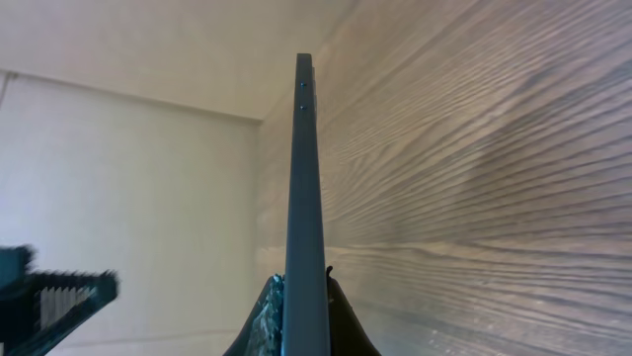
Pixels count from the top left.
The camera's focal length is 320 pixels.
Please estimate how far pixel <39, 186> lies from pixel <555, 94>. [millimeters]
~1001 mm.
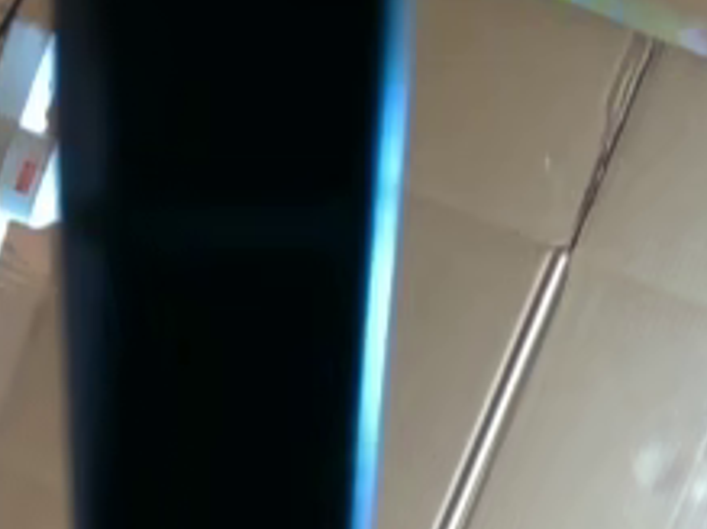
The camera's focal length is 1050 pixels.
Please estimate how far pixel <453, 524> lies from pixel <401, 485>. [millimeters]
~62 mm.
